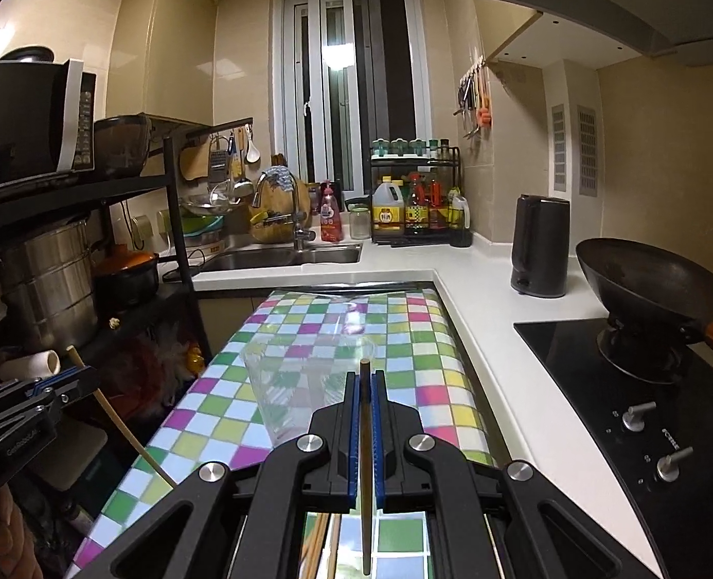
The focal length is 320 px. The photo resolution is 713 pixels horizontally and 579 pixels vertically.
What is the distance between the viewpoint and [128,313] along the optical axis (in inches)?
28.96

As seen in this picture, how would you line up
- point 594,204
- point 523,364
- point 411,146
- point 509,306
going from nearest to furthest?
point 523,364, point 509,306, point 594,204, point 411,146

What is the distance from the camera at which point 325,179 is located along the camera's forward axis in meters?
1.508

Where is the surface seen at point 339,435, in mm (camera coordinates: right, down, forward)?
(-5, 42, 84)

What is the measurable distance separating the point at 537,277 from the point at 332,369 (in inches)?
23.07

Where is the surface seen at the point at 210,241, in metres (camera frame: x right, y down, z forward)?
(-0.683, -0.228, 1.356)

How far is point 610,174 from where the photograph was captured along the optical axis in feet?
2.306

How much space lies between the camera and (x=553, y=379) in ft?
1.271

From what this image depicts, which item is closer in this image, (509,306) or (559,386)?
(559,386)

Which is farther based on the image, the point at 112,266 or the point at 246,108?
the point at 246,108

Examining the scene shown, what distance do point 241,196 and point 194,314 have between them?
25.23 inches

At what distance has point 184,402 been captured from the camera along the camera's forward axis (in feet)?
1.516

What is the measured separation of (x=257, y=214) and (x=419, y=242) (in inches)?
27.36

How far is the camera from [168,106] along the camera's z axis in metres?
0.943

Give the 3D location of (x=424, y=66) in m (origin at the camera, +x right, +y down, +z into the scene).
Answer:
(0.321, -1.094, 1.233)

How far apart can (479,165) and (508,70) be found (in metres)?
0.388

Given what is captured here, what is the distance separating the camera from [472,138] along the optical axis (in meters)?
1.063

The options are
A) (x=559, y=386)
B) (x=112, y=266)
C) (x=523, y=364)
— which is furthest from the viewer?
(x=112, y=266)

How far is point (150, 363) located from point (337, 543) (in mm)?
832

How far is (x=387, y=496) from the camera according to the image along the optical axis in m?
0.063

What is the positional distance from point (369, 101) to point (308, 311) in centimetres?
114.1

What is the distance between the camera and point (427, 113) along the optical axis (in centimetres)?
131.6

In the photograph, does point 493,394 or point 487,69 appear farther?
point 487,69
